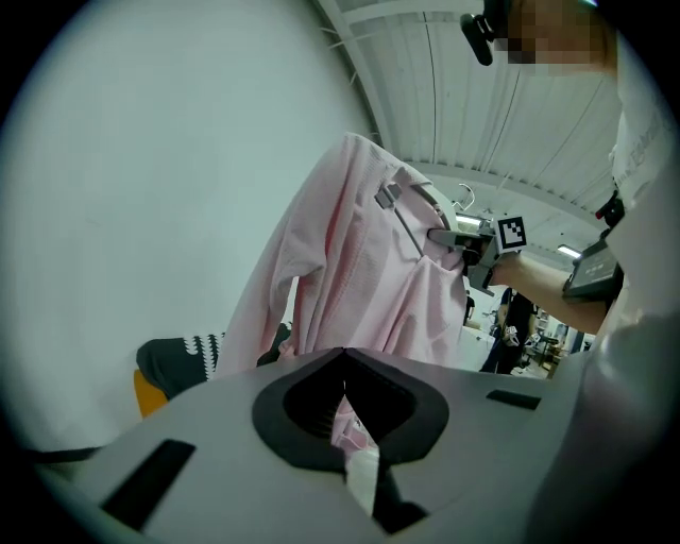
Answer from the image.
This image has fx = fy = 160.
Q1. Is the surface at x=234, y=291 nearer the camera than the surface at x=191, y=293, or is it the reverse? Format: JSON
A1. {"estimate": "surface at x=191, y=293"}

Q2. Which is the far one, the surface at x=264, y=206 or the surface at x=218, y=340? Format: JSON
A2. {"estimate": "surface at x=264, y=206"}

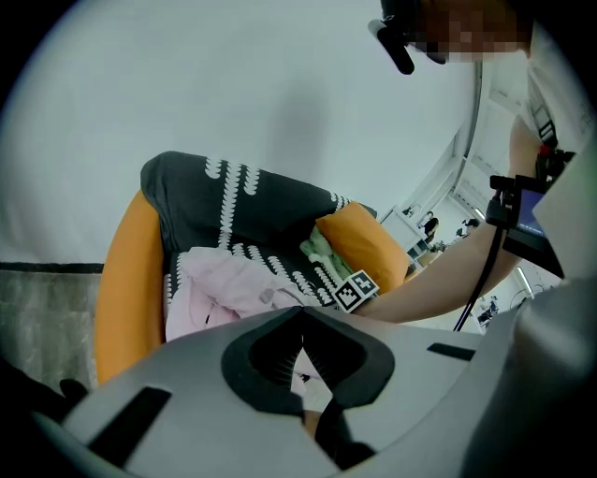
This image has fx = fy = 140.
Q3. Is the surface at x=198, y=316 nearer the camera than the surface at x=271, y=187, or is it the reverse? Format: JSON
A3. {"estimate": "surface at x=198, y=316"}

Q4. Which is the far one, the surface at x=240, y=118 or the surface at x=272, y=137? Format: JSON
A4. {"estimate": "surface at x=272, y=137"}

